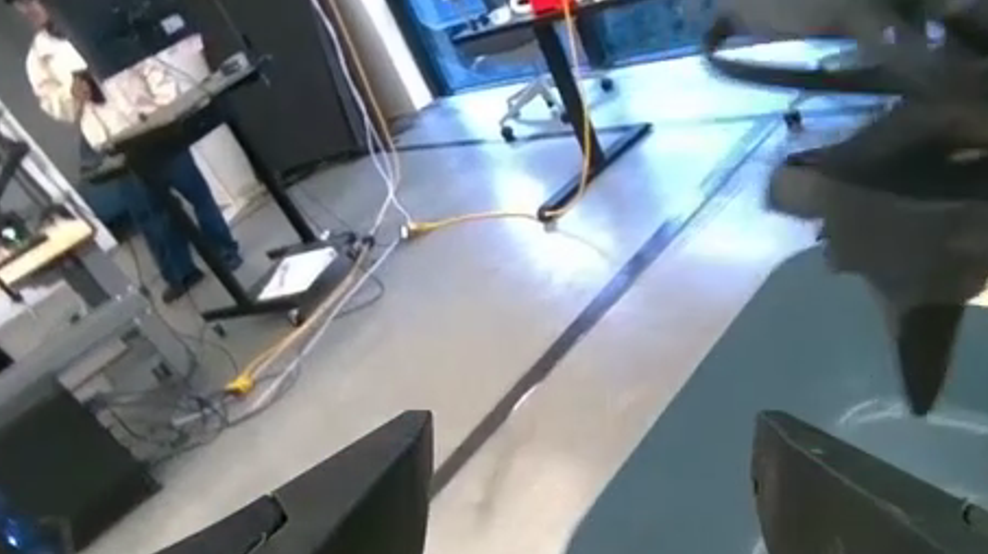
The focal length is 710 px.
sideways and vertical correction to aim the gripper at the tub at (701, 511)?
3.0 inches right and 6.3 inches down in the gripper's own frame.
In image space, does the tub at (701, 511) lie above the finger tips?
No.
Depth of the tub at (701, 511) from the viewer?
14.3 inches from the camera.
